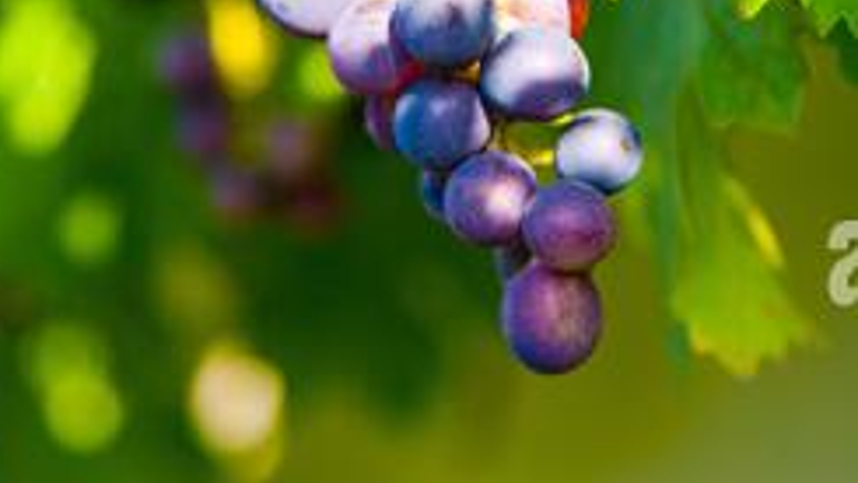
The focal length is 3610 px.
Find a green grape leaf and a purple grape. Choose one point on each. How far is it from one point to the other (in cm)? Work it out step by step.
Green grape leaf: pixel (688, 141), depth ~ 53.5 cm
Purple grape: pixel (551, 320), depth ~ 46.9 cm
Offset in the image plane ~ 3.0 cm
Depth offset = 53.5 - 46.9 = 6.6 cm
Total distance = sqrt(offset in the image plane**2 + depth offset**2) = sqrt(3.0**2 + 6.6**2) = 7.2 cm
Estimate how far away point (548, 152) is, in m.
0.485
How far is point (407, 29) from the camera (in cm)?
47.2
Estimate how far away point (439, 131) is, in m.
0.473
